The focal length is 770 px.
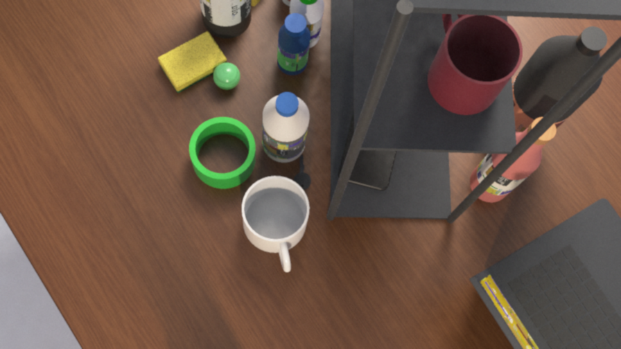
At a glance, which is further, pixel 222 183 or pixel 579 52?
pixel 222 183

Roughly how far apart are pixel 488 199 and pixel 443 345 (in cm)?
22.2

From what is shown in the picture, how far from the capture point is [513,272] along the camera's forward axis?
109.9 cm

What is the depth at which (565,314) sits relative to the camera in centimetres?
108.5

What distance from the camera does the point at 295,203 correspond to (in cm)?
111.7

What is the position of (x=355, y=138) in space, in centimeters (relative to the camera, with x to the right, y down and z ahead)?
(4.5, -3.7, 78.5)

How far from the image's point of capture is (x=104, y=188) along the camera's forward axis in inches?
43.75

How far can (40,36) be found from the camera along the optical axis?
117.4 cm

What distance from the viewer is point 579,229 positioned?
3.687ft

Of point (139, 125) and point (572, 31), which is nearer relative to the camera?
point (139, 125)

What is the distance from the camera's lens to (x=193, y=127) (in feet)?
3.760

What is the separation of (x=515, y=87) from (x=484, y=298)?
291 mm

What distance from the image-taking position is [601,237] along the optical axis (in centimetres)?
112.2

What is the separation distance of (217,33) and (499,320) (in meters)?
0.599

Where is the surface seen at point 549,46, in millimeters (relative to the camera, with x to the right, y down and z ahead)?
(290, -156, 938)

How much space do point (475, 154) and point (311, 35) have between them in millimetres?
302

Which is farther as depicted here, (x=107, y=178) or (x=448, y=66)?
(x=107, y=178)
